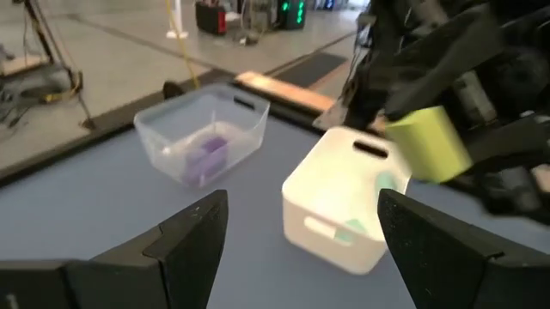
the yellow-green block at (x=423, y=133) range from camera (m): 0.127
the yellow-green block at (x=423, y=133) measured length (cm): 3.6
